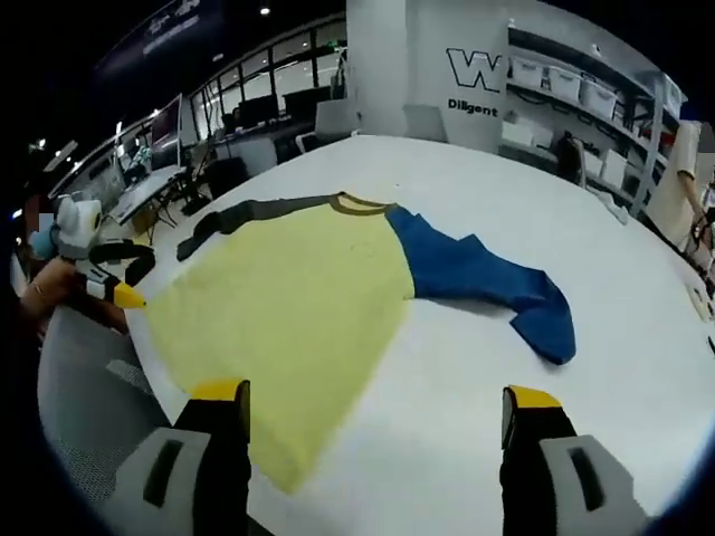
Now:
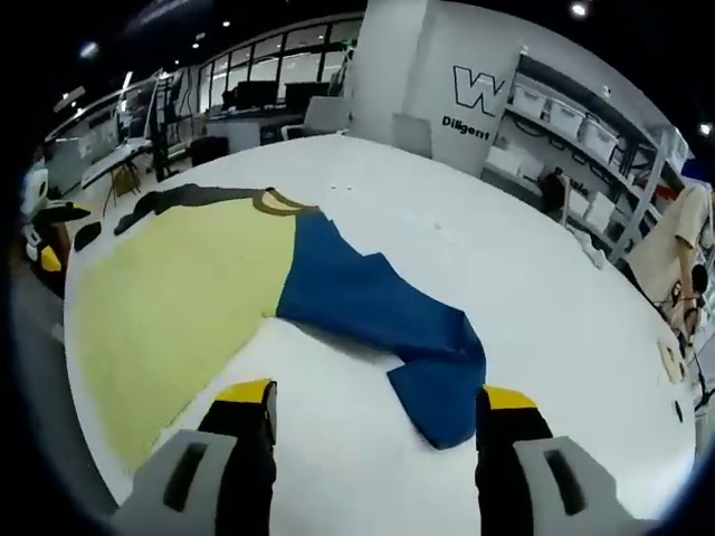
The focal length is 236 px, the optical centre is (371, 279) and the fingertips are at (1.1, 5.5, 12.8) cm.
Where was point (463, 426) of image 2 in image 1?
[568, 347]
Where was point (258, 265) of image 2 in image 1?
[371, 259]
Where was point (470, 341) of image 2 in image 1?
[553, 290]
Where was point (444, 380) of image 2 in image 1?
[547, 319]
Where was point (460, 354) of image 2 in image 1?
[551, 301]
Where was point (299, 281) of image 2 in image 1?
[421, 266]
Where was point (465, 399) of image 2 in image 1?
[565, 329]
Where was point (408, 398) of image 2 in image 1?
[530, 336]
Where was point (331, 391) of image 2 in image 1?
[479, 343]
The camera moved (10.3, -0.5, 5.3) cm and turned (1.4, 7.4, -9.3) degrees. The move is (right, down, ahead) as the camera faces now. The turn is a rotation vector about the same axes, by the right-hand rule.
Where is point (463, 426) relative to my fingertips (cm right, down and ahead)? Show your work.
In image 1: (568, 347)
Lens distortion: too large to triangulate
Estimated depth ≈ 15.4 cm
Right of the camera ≈ 7.5 cm
Down from the camera ≈ 11.9 cm
Offset = (right, down, depth) - fingertips = (7.5, 11.9, 15.4) - (1.1, 5.5, 12.8) = (6.4, 6.4, 2.6) cm
Would closing now pinch that exact spot? no
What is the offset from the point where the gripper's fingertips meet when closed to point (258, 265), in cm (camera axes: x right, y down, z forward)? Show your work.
In image 1: (371, 259)
Lens distortion: too large to triangulate
Estimated depth ≈ 25.4 cm
Right of the camera ≈ -13.2 cm
Down from the camera ≈ -1.7 cm
Offset = (right, down, depth) - fingertips = (-13.2, -1.7, 25.4) - (1.1, 5.5, 12.8) = (-14.3, -7.2, 12.6) cm
Would closing now pinch that exact spot? no
